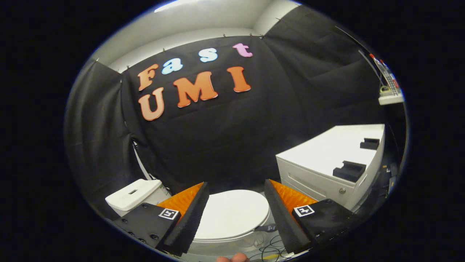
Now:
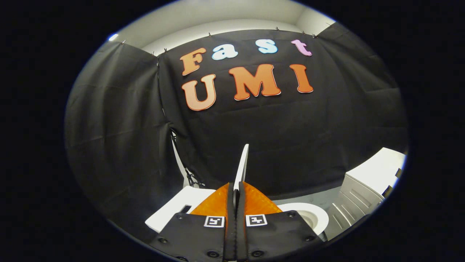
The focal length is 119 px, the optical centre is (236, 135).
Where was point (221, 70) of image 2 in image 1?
[168, 82]
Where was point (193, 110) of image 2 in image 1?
[147, 120]
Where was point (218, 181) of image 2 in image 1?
[180, 184]
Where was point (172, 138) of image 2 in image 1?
[133, 146]
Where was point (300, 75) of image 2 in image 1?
[237, 77]
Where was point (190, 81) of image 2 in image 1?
[144, 95]
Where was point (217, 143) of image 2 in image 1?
[170, 147]
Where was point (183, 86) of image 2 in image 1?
[139, 100]
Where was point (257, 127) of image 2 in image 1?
[199, 129]
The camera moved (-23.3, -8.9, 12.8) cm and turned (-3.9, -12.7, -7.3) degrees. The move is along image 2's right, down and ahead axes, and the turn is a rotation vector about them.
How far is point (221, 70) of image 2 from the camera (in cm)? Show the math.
In image 1: (168, 82)
Lens distortion: too large to triangulate
Depth by eye: about 82.1 cm
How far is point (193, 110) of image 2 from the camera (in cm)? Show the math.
In image 1: (147, 120)
Lens distortion: too large to triangulate
Depth by eye: about 96.2 cm
